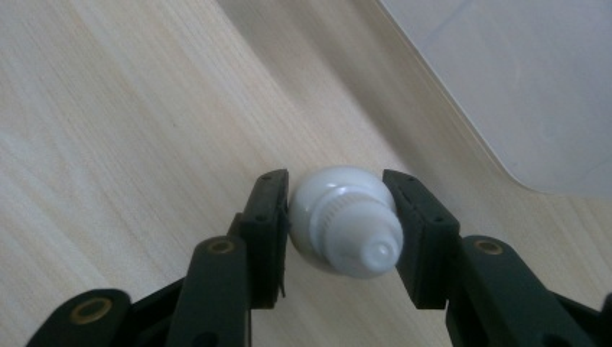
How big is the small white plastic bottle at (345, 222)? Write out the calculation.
Real size ≈ 2.9 cm
Edges: (292, 222), (399, 222)
Size in the image = 399 - 292 = 107 px
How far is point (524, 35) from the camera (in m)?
0.14
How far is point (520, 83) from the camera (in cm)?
13.9
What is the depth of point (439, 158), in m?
0.14
